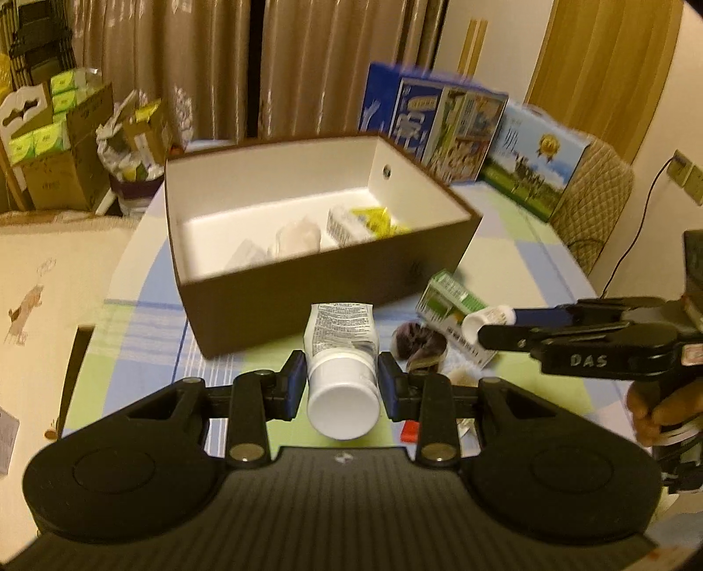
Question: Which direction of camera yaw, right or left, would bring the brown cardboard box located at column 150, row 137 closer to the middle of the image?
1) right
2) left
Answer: 2

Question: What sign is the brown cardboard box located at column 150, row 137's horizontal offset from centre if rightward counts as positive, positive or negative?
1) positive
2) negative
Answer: 2

